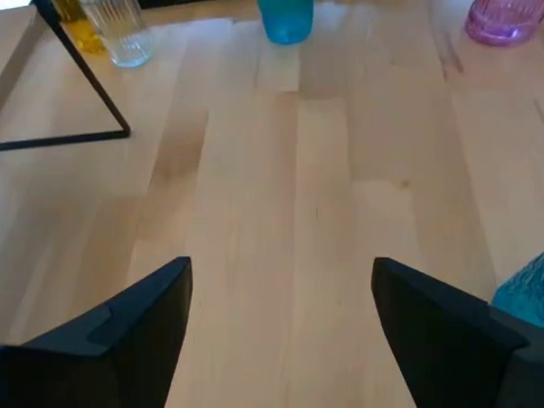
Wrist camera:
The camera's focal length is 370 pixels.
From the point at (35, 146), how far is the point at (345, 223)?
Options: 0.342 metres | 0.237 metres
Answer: 0.342 metres
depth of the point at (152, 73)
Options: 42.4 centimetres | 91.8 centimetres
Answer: 42.4 centimetres
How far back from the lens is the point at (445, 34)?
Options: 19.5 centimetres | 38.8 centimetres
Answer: 38.8 centimetres
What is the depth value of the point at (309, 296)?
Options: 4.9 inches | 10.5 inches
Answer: 10.5 inches
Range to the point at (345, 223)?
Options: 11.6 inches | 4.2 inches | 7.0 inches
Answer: 11.6 inches
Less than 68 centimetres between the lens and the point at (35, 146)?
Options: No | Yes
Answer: Yes
